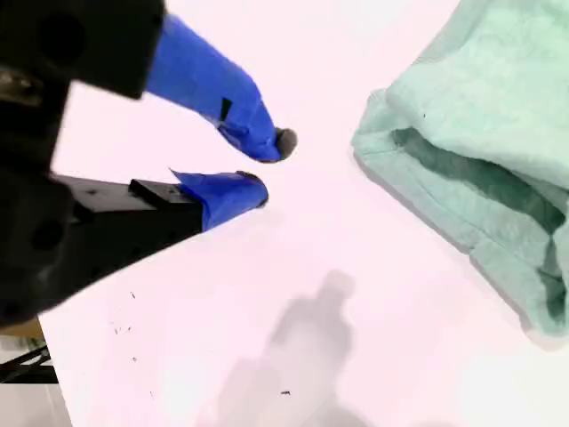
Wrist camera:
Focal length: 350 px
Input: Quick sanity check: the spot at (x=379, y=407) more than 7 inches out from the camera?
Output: No
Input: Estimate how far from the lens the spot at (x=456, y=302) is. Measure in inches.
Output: Approx. 4.9 inches
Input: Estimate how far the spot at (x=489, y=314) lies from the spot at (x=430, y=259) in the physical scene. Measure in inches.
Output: Approx. 1.1 inches
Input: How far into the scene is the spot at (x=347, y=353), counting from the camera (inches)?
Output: Approx. 5.7 inches
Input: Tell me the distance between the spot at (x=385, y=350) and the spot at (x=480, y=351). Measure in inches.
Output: Approx. 1.3 inches
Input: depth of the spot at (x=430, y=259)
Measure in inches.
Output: Approx. 5.3 inches
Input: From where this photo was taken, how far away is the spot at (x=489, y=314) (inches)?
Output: Approx. 4.7 inches
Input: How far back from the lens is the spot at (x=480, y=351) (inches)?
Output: Approx. 4.7 inches
